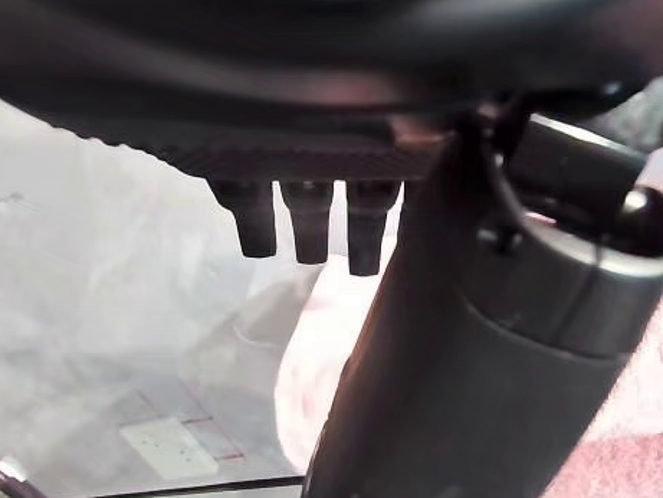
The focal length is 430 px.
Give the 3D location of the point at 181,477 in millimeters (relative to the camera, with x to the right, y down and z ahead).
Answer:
(-184, 281, 522)

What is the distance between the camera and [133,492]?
581mm

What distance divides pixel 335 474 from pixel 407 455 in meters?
0.020

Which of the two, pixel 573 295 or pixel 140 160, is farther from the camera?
pixel 140 160

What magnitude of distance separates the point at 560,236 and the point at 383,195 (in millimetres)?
71

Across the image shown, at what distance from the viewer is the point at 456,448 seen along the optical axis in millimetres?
67

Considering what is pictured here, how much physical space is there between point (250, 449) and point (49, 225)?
0.289m

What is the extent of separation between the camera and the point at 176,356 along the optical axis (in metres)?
0.420

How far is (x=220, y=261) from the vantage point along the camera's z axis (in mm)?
343

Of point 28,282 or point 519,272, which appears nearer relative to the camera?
point 519,272

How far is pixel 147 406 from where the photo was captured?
47.6 cm

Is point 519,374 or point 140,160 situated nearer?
point 519,374

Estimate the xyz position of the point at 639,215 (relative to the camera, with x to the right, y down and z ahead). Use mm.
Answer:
(42, -5, 56)

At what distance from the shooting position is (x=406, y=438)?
0.233 feet

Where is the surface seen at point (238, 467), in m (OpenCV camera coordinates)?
(-0.106, 0.248, 0.478)

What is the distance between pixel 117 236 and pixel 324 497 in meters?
0.334

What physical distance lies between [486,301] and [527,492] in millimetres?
38

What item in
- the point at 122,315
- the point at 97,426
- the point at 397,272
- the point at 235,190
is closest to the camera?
the point at 397,272

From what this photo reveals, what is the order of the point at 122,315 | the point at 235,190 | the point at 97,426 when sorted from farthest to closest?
the point at 97,426 → the point at 122,315 → the point at 235,190

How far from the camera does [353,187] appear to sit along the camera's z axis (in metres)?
0.119

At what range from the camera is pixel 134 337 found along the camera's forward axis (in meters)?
0.427

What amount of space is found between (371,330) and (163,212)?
0.298 m

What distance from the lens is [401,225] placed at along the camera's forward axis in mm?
75
